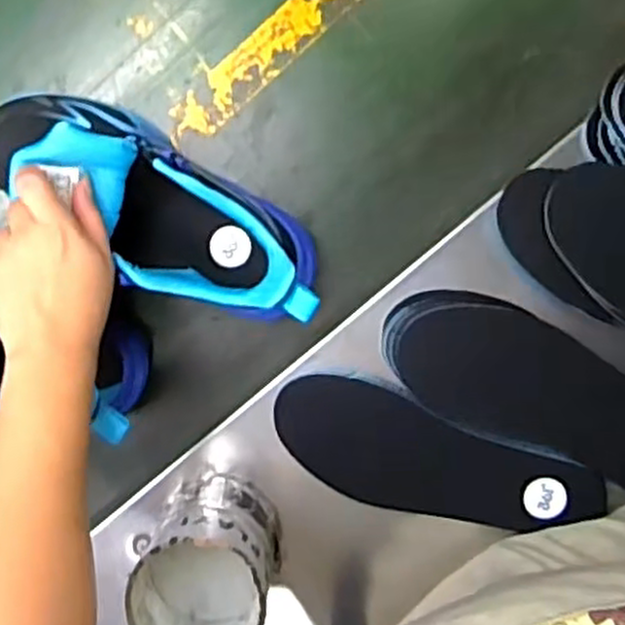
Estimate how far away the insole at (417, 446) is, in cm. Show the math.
Edge pixels: (281, 390), (599, 517)
Actual span ≈ 23.1 cm
Apparent span = √((599 - 281)² + (517 - 390)²) = 342 px
Focal length ≈ 770 px
Distance from the camera = focal length · actual span / apparent span = 770 · 23.1 / 342 = 52.0 cm
